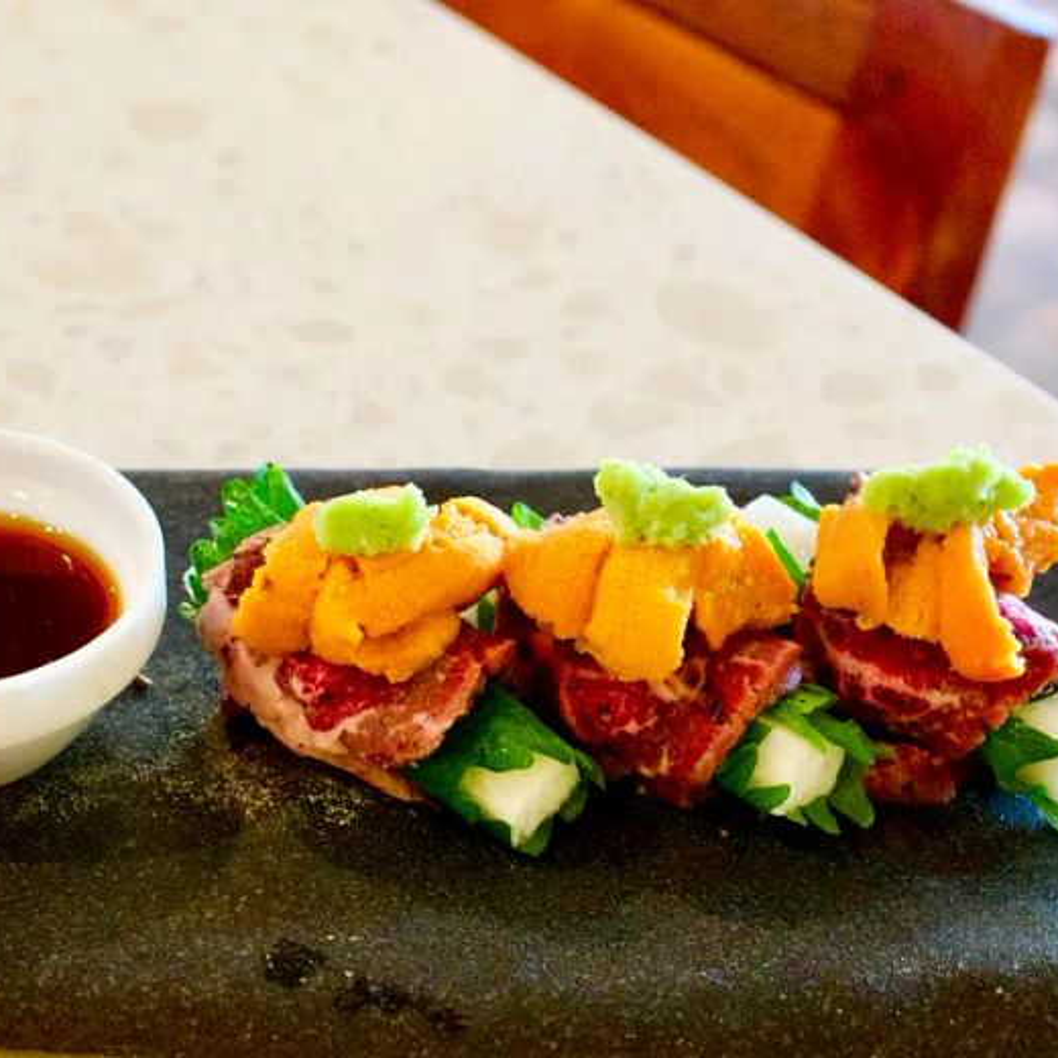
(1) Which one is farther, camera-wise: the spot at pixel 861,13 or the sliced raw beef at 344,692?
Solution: The spot at pixel 861,13.
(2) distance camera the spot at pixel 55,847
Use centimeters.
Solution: 37.3 centimeters.
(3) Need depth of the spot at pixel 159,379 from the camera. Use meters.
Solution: 0.522 meters.
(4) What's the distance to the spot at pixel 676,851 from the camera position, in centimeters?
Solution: 38.1 centimeters.
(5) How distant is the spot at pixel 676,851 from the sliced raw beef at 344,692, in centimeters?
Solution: 5.8 centimeters.
